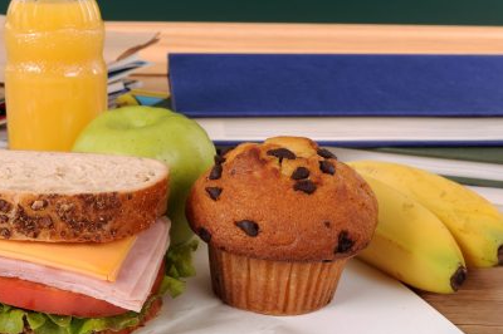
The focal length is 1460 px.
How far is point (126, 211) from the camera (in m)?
0.657
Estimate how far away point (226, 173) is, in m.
0.686
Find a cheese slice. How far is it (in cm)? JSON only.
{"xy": [18, 250], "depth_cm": 63.7}
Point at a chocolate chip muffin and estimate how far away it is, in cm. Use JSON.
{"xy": [279, 222], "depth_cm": 66.6}
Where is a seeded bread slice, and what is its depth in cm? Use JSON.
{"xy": [32, 193], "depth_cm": 64.2}
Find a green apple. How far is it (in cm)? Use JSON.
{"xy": [155, 145], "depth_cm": 73.2}
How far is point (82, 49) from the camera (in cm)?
83.5
